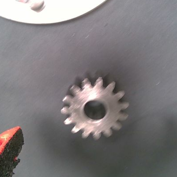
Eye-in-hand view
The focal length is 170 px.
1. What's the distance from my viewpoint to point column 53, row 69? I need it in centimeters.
12.6 cm.
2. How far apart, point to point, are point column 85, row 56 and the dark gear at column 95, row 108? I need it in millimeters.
39 mm.
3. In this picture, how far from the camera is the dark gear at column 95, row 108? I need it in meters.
0.126 m.
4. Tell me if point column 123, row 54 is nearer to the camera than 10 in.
Yes.
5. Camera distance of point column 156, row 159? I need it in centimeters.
14.6 cm.
